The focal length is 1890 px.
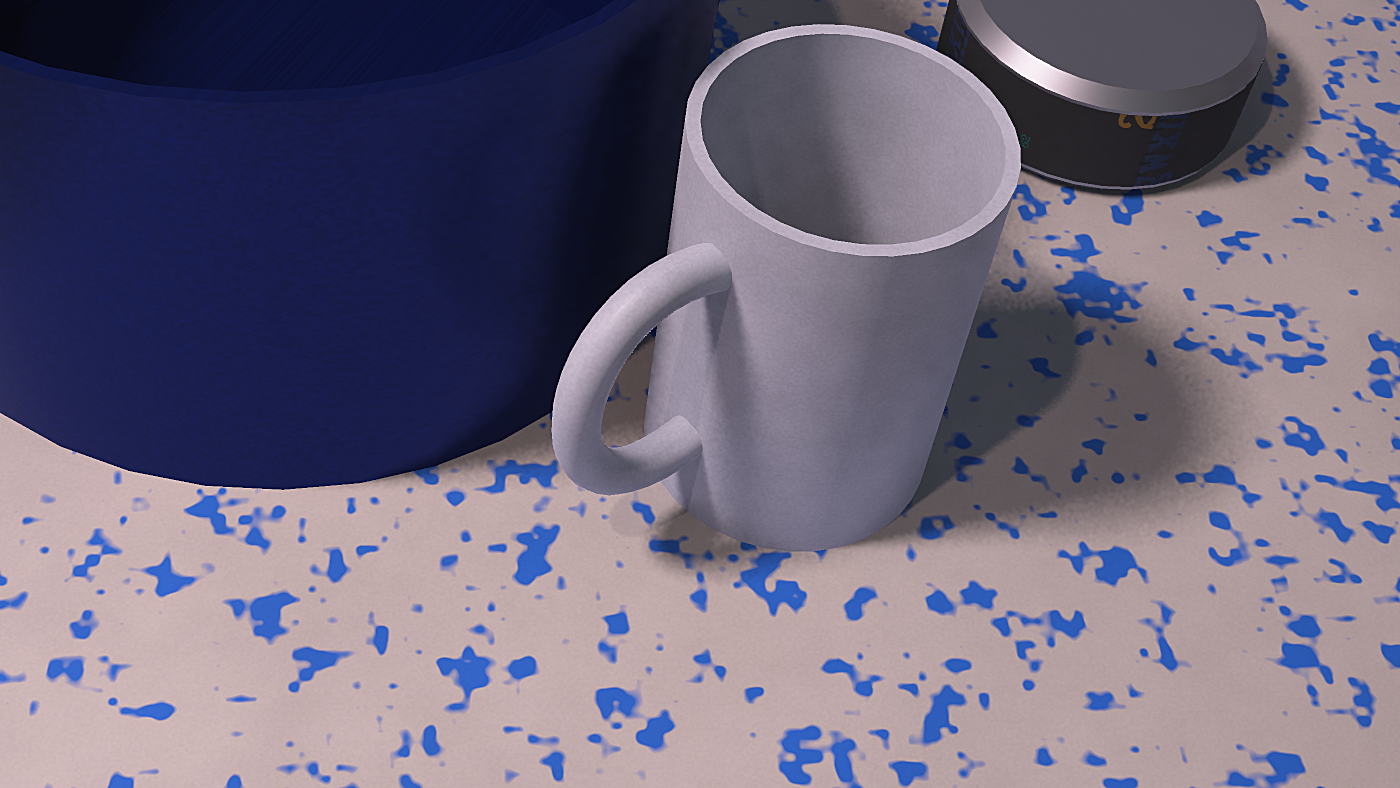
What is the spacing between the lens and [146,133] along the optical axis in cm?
33.2

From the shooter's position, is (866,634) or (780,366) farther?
(866,634)

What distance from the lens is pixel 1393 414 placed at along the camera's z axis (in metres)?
0.47

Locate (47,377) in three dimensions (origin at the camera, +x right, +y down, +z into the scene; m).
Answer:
(-0.137, -0.003, 0.397)

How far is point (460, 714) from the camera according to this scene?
0.39 m

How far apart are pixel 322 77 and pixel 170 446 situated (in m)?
0.13

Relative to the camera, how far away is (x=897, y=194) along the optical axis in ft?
1.36

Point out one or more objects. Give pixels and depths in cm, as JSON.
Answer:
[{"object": "mug", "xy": [793, 317], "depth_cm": 36.3}]

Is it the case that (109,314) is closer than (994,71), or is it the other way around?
(109,314)

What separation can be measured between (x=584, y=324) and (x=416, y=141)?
0.09m

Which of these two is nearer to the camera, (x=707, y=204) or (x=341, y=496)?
(x=707, y=204)

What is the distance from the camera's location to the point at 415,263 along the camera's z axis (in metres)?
0.37

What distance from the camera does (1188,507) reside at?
1.445ft

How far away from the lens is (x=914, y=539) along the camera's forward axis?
16.76 inches

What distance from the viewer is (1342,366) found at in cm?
47.5

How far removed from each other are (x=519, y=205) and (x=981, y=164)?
0.310 feet

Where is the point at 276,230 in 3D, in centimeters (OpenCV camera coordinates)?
(-7.9, -3.0, 35.2)

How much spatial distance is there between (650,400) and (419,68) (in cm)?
13.4
